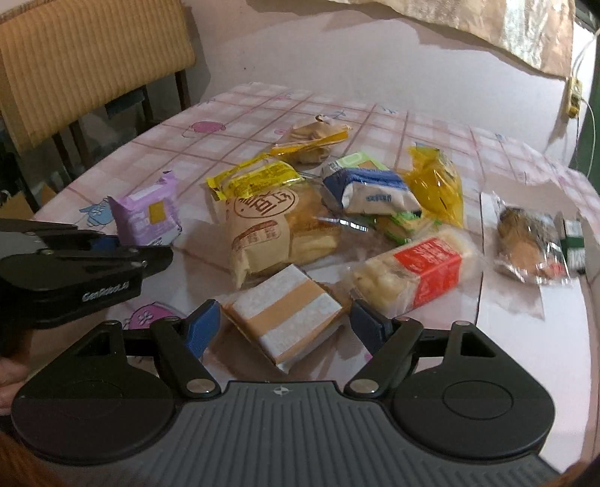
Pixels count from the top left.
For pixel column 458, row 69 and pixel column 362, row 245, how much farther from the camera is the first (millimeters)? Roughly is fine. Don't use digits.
Four hundred sixty-four millimetres.
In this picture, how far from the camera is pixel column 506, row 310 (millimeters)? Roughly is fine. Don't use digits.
One hundred sixty-one millimetres.
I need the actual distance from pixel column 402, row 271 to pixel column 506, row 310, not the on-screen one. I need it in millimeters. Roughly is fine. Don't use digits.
One hundred four millimetres.
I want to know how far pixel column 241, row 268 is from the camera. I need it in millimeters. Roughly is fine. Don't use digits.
One hundred eighty-one millimetres.
